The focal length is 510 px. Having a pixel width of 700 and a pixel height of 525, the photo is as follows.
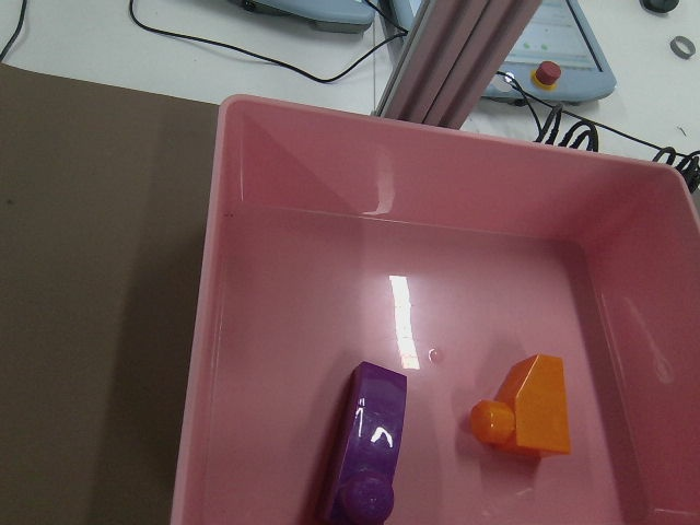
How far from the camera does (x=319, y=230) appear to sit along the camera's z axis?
1.262 ft

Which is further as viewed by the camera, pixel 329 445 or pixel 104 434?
pixel 329 445

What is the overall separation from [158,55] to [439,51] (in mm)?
364

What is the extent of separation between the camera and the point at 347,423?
310 mm

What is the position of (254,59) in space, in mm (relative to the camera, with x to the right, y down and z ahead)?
(-112, -241, 595)

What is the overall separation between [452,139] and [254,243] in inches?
6.08

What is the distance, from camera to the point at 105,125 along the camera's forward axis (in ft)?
1.25

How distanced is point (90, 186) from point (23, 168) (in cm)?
4.5

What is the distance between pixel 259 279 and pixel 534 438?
208mm

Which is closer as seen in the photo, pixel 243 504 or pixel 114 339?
pixel 243 504

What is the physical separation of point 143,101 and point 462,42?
24.5cm

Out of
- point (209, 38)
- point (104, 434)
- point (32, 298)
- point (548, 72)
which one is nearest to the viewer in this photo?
point (104, 434)

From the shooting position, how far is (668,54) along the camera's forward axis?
0.83m

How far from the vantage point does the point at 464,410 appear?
351mm

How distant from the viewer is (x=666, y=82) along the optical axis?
79.1 cm

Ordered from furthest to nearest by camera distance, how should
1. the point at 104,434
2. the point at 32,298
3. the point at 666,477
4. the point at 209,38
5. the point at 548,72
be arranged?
the point at 548,72 → the point at 209,38 → the point at 666,477 → the point at 32,298 → the point at 104,434

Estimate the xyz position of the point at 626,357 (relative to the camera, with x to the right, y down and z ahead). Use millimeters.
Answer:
(212, 70, 391)

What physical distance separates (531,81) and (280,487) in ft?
1.87

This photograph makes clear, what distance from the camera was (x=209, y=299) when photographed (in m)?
0.25

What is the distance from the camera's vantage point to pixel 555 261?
0.43 metres

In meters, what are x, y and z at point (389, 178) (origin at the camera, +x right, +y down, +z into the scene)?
(0.028, -0.061, 0.361)

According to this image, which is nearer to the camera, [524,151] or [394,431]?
[394,431]

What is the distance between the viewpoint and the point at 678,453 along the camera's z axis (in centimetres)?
34.0
